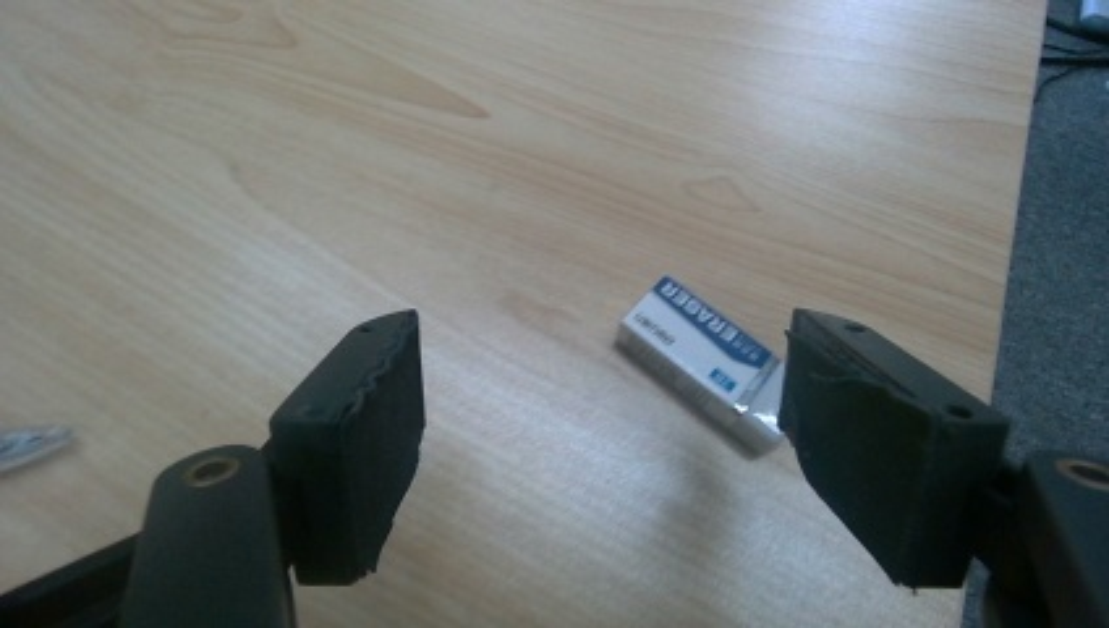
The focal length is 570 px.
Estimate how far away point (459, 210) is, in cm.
15.7
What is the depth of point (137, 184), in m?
0.160
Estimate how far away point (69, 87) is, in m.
0.176
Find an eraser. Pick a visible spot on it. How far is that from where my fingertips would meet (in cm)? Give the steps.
Where the fingertips would meet: at (598, 346), depth: about 11.2 cm
Eraser: at (683, 341), depth: about 13.0 cm
Forward = object depth - fingertip depth = 13.0 - 11.2 = 1.8 cm
Right of the fingertips: about 2.1 cm
Down from the fingertips: about 0.0 cm
Straight-line distance = sqrt(forward^2 + right^2 + down^2) = sqrt(1.8^2 + 2.1^2 + 0.0^2) = 2.8 cm
